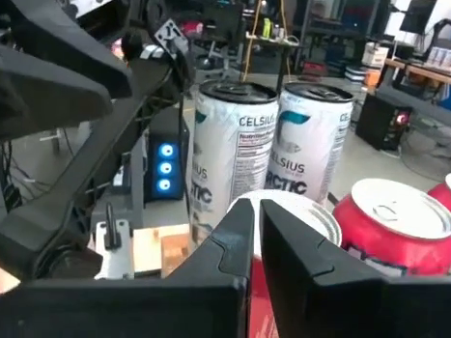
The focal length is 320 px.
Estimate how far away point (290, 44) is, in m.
3.698
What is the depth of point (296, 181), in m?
0.249
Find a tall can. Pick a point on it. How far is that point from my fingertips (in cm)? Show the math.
Where the fingertips would meet: pixel (263, 215), depth ≈ 10.9 cm
Tall can: pixel (238, 106), depth ≈ 19.3 cm
Forward = object depth - fingertip depth = 19.3 - 10.9 = 8.4 cm
Right of the fingertips ≈ -0.7 cm
Down from the fingertips ≈ -5.2 cm
Total distance = sqrt(forward^2 + right^2 + down^2) = sqrt(8.4^2 + (-0.7)^2 + (-5.2)^2) = 9.9 cm
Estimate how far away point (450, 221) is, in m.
0.162
